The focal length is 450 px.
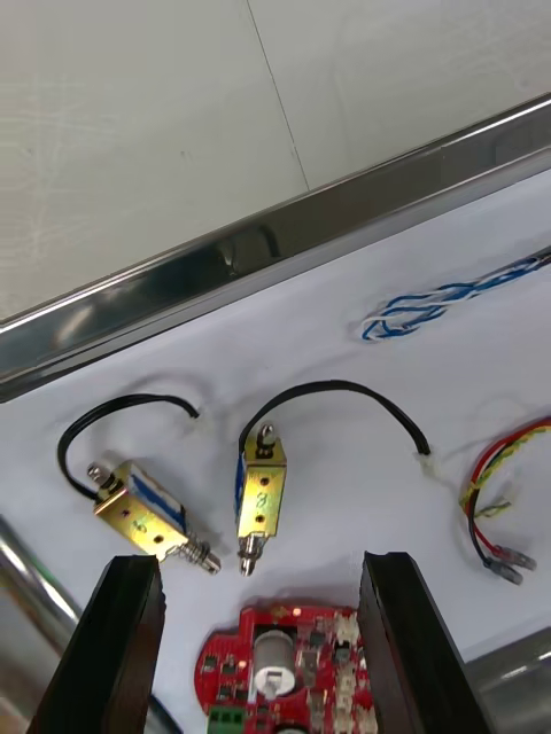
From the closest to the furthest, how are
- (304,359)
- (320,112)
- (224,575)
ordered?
(320,112) < (304,359) < (224,575)

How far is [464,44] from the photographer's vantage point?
127 millimetres

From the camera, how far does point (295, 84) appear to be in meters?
0.12

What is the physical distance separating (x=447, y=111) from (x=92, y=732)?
0.16m

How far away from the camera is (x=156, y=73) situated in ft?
0.38

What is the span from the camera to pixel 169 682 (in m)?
0.19

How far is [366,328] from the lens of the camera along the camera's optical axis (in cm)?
14.9

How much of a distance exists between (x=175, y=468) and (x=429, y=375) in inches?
3.73

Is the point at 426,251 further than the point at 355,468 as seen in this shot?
No

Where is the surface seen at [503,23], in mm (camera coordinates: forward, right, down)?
(127, 68, -95)

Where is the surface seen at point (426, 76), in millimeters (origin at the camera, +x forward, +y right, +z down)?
(128, 46, -80)

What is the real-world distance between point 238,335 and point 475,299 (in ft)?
0.27

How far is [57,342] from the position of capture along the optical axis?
0.10 meters

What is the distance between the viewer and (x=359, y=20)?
0.12 m

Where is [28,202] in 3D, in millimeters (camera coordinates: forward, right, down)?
(121, -64, -42)

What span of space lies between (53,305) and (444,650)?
0.340ft

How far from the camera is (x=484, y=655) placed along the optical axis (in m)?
0.22

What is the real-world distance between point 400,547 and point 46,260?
0.17 metres

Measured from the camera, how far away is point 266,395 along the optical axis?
151 mm

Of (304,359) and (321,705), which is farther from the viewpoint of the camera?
(321,705)

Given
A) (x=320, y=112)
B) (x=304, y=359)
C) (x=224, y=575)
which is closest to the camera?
(x=320, y=112)

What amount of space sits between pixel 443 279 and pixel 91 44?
0.12 m

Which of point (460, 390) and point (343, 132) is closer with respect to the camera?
point (343, 132)
